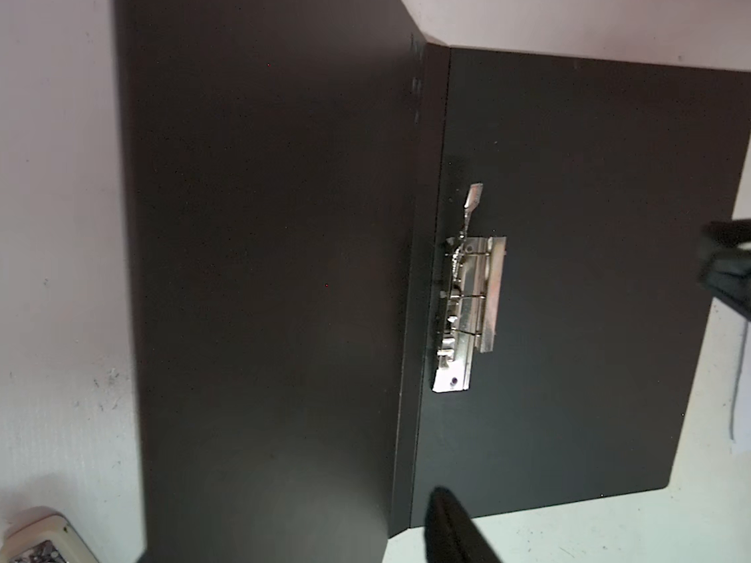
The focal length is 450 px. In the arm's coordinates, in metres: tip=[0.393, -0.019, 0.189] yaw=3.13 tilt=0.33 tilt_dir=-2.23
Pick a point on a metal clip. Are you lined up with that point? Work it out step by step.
Metal clip: pixel (468, 325)
Spot straight below the gripper: (243, 294)
Gap right in the picture ≈ 0.148 m
Gap up in the picture ≈ -0.027 m
Picture right, in the arm's axes = (cos(yaw), sin(yaw)) = (cos(3.13), sin(3.13)) = (-1.000, 0.012)
Picture up, in the arm's axes = (-sin(yaw), cos(yaw)) = (-0.012, -1.000)
Move = gap right * picture right + gap up * picture up = 0.148 * (-1.000, 0.012) + (-0.027) * (-0.012, -1.000) = (-0.148, 0.029) m
Target = tip + move = (0.393, -0.019) + (-0.148, 0.029) = (0.245, 0.010) m
Distance to move = sqrt((-0.148)^2 + 0.029^2) = 0.151 m
Lined up (within 0.02 m)? 0.151 >= 0.02, so no
